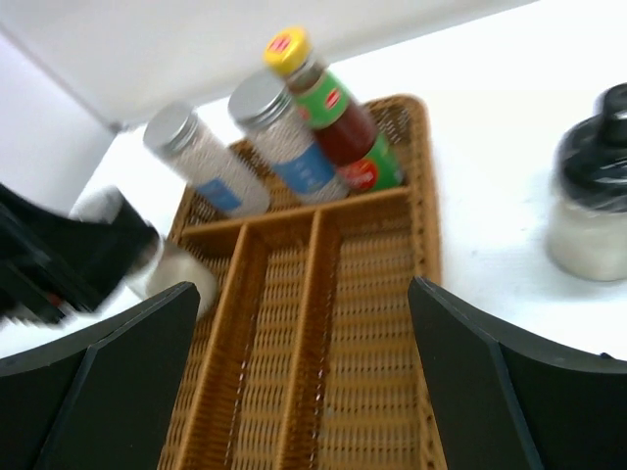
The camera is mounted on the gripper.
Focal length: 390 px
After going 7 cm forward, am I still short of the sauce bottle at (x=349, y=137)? yes
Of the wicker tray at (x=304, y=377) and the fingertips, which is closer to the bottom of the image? the wicker tray at (x=304, y=377)
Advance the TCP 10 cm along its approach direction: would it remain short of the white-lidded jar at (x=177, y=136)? yes
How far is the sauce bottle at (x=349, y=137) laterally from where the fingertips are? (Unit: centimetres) right 3.3 cm
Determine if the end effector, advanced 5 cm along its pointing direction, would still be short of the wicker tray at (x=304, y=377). no
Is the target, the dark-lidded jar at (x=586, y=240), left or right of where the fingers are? right
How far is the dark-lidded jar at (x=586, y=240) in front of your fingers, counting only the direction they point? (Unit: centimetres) 7.3 cm
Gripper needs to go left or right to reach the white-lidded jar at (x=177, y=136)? left
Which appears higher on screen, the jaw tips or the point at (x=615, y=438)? the jaw tips
